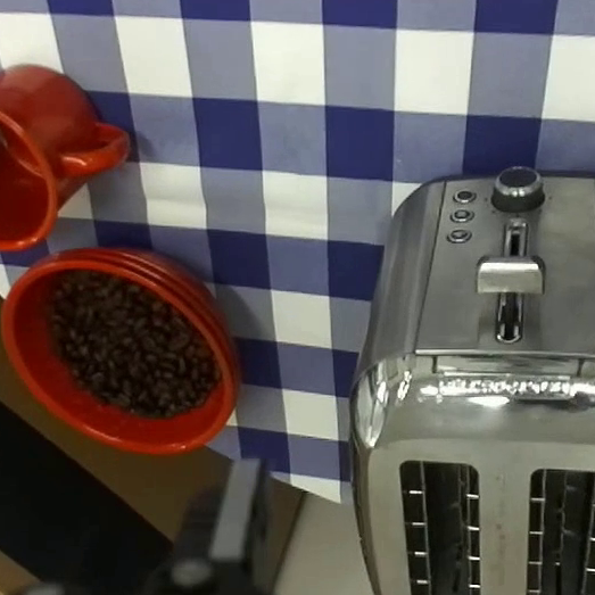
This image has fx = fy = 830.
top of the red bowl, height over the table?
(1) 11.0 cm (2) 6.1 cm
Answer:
2
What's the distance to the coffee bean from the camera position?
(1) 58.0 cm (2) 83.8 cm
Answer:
1
